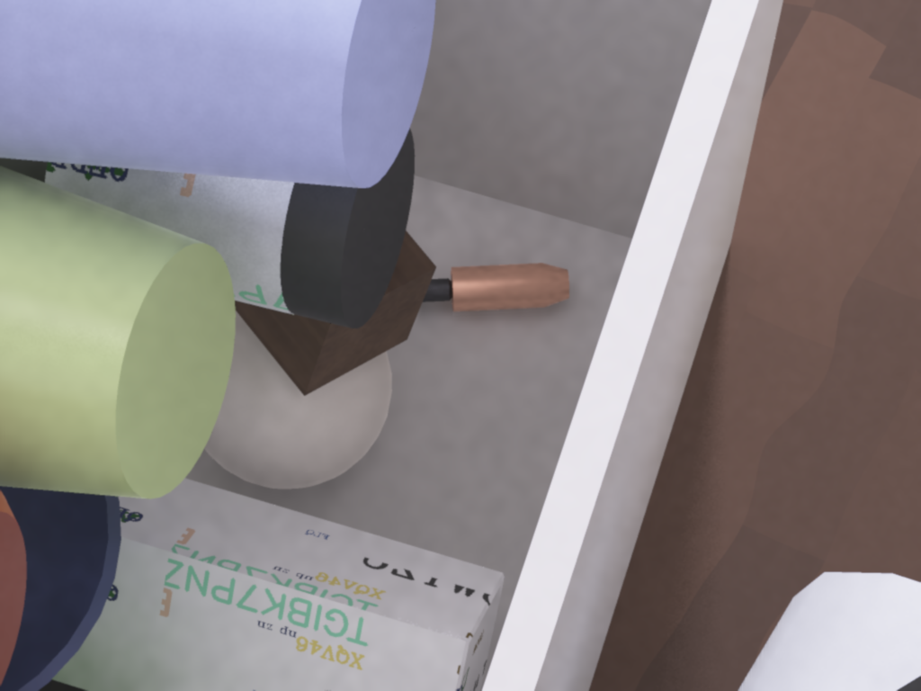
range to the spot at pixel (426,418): 81.9 cm.
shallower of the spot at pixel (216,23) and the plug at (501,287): The spot at pixel (216,23).
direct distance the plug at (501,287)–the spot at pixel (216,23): 22.9 cm.
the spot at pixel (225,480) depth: 81.0 cm.
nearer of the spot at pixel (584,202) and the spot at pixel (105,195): The spot at pixel (105,195).
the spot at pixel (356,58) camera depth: 61.1 cm.
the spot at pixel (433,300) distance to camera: 82.7 cm.
